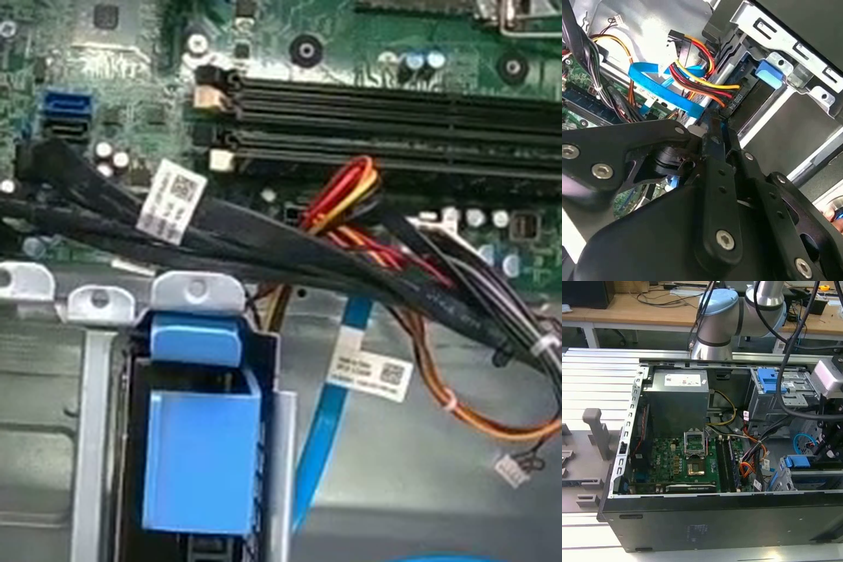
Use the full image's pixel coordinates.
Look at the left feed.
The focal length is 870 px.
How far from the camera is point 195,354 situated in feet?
0.531

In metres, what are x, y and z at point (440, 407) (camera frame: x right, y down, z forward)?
(0.059, 0.048, 0.333)

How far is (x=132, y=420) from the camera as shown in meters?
0.166

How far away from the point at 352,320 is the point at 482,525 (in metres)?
0.117

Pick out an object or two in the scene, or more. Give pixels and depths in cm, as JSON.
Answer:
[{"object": "silver cage", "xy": [12, 497], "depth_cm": 30.4}]

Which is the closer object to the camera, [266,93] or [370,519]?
[266,93]

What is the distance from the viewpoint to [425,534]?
331 mm

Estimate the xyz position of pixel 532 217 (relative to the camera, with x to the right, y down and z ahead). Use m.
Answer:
(0.088, -0.022, 0.323)

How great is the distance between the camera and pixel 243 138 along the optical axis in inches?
11.96

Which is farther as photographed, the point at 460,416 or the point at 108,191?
the point at 460,416

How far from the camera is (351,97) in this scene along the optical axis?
1.025ft

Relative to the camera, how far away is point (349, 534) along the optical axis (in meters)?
0.327

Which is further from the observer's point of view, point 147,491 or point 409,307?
point 409,307

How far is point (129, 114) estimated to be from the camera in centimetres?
30.5

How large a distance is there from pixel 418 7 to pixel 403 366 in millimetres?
135

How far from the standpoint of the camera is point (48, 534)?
306mm

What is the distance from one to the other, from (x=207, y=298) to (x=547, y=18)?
0.217 m

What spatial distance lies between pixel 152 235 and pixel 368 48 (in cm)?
13.0
